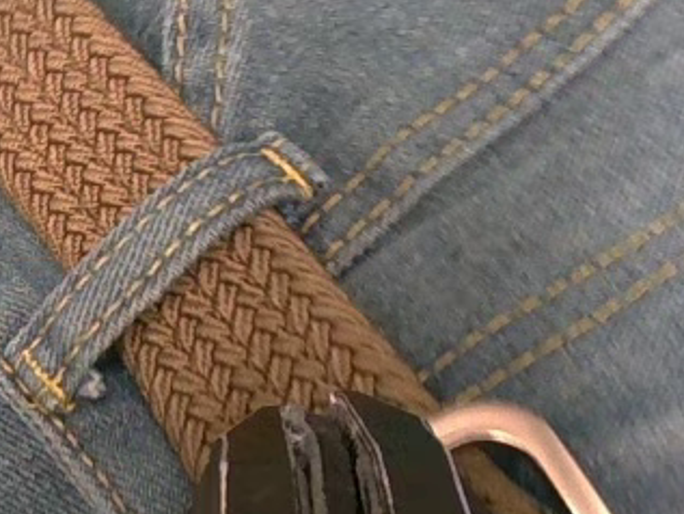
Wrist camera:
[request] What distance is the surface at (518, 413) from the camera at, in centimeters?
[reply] 9.7 cm
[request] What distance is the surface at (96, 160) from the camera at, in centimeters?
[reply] 10.9 cm
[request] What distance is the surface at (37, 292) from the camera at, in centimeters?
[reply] 10.7 cm
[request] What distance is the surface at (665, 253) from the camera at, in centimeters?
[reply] 10.6 cm
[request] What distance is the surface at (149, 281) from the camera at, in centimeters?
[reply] 10.1 cm
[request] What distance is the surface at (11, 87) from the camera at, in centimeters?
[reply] 11.5 cm
